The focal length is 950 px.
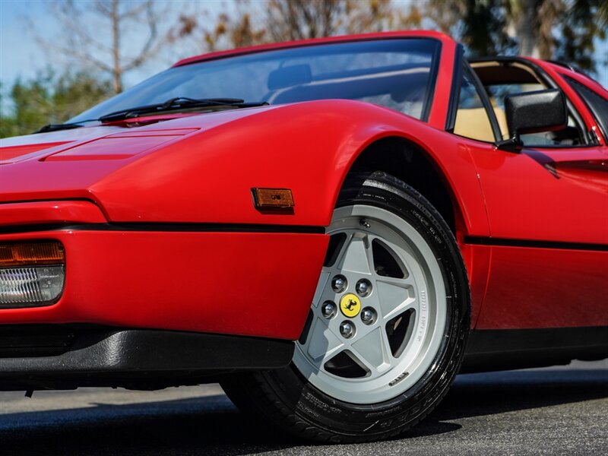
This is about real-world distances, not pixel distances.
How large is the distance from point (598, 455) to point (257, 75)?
203cm

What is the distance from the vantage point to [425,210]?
283cm

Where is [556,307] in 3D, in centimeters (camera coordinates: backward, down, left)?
(-348, 29, -93)

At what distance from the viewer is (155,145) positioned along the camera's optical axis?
7.79 ft

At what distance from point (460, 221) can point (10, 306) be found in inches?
57.7

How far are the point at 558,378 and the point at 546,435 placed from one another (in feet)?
9.91

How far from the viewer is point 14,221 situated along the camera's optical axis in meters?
2.16

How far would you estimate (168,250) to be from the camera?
221 cm

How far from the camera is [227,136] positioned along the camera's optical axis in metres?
2.42

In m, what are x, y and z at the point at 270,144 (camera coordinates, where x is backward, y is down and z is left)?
(-2.46, -0.22, 0.09)

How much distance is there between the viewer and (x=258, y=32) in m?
21.2

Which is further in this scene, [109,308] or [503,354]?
[503,354]

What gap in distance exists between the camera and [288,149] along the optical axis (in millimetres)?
2488

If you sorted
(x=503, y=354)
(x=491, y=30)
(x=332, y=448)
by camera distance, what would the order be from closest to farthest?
(x=332, y=448), (x=503, y=354), (x=491, y=30)

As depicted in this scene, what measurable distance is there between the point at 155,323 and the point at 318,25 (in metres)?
19.0

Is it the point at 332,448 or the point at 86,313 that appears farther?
the point at 332,448

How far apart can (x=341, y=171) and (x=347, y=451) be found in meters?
0.75

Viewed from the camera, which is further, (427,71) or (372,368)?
(427,71)

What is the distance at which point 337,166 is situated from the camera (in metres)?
2.56

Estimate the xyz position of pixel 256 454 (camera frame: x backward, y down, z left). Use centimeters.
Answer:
(-251, 60, 13)

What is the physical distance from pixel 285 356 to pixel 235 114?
0.69 metres

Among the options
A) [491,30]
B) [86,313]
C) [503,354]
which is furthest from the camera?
[491,30]

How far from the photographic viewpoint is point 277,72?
3.78m
